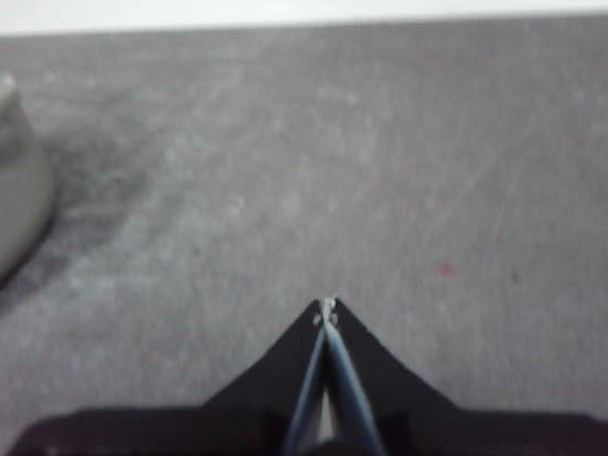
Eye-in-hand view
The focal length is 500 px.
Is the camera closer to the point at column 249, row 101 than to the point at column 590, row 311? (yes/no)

No.

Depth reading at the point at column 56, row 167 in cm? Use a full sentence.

The point at column 56, row 167 lies at roughly 44.8 centimetres from the camera.

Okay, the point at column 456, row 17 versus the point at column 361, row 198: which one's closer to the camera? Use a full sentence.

The nearer to the camera, of the point at column 456, row 17 and the point at column 361, row 198, is the point at column 361, row 198.

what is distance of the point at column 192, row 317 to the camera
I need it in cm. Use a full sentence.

By my estimate, the point at column 192, row 317 is 28.5 centimetres from the camera.

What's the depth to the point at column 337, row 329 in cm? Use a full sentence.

The depth of the point at column 337, row 329 is 11.0 centimetres.

